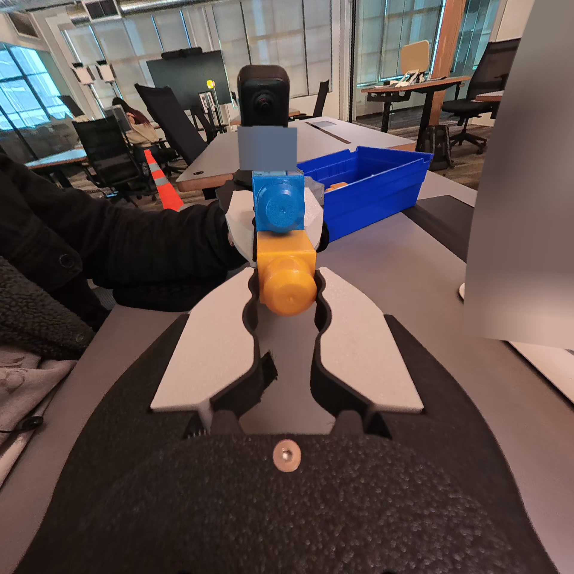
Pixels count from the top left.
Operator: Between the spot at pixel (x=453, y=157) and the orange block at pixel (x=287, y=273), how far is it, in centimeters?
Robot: about 405.1 cm
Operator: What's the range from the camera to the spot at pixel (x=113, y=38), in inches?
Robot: about 191.7 in
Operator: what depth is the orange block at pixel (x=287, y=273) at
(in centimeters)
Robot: about 11.2 cm
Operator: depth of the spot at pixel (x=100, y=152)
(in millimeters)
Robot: about 2731 mm
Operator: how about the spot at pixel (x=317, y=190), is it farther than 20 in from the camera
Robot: no
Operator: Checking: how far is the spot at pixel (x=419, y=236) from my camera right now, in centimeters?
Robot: about 43.9 cm
